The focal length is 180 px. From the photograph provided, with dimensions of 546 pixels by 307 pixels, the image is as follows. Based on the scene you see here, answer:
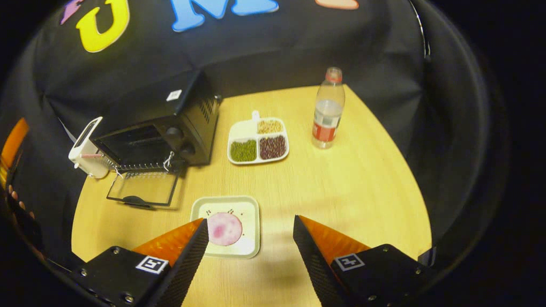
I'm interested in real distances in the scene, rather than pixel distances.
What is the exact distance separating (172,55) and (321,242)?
2.105 ft

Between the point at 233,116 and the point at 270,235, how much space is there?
43.3 centimetres

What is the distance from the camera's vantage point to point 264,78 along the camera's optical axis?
55.8 cm

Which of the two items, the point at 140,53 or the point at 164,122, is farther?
the point at 140,53

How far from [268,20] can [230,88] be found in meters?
0.318

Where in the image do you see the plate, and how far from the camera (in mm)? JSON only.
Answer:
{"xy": [249, 214], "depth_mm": 326}

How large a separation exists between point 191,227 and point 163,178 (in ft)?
1.211

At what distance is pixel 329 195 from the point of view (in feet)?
1.124

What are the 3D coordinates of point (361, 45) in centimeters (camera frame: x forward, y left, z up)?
(42.9, -33.6, 42.3)

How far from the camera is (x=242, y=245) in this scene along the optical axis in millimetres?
282

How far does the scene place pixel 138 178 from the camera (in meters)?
0.404

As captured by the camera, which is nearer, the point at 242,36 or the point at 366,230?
the point at 366,230

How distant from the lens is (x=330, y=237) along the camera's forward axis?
0.110m

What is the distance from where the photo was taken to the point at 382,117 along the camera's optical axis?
0.657 metres

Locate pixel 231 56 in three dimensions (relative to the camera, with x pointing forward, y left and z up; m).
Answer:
(0.461, 0.124, 0.358)

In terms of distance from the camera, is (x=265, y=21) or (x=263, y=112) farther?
(x=263, y=112)

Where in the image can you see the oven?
[156, 132]

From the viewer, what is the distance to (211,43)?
405 mm

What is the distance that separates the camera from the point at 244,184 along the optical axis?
38.0 cm
